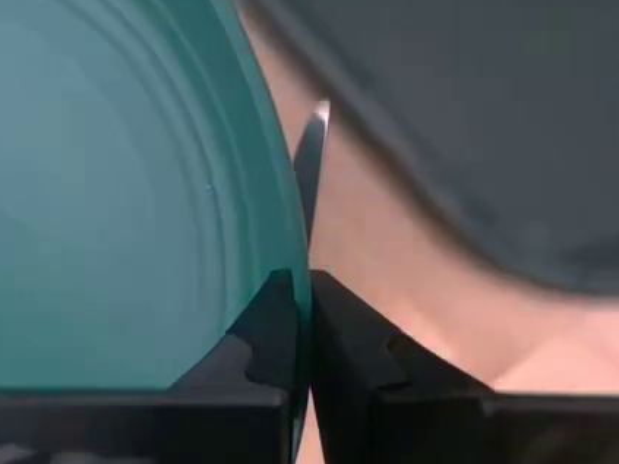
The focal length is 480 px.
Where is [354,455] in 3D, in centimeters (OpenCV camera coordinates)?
(0.6, 2.9, 6.4)

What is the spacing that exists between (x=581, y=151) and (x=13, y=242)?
0.208 metres

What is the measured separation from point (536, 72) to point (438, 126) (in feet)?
0.141

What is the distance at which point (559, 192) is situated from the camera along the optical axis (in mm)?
198

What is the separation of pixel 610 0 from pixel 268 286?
7.50 inches

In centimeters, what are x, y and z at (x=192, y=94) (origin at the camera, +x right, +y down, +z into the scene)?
(-3.0, -3.5, 11.7)

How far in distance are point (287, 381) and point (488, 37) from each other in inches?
7.24

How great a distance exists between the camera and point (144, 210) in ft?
0.412

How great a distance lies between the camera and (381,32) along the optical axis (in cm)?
20.1

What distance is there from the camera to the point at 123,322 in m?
0.131

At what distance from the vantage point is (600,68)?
0.655 feet

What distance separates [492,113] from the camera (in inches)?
7.86

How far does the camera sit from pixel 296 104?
202 mm

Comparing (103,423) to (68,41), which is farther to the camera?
(68,41)

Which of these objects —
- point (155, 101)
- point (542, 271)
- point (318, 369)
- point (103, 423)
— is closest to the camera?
point (103, 423)

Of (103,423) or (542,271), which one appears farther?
(542,271)

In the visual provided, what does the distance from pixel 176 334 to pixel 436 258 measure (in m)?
0.115

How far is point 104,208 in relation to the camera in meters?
0.128

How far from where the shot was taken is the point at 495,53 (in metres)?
0.200

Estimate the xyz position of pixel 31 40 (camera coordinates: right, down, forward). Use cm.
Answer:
(-7.7, -5.4, 12.2)

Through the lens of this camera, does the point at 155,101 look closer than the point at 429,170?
Yes

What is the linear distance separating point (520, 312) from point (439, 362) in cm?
14.6

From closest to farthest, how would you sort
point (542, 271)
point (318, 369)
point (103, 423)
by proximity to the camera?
1. point (103, 423)
2. point (318, 369)
3. point (542, 271)
